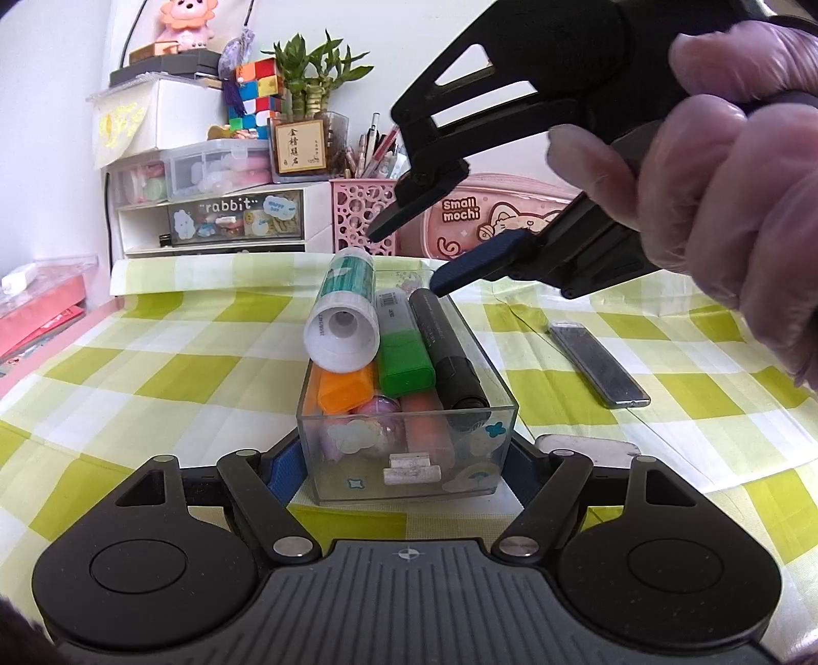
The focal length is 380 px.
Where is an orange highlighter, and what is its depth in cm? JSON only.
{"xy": [342, 393], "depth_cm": 15.4}
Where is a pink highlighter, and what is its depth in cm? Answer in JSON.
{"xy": [427, 433], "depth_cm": 12.5}
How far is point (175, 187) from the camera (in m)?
0.295
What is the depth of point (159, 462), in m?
0.081
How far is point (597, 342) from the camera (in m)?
0.261
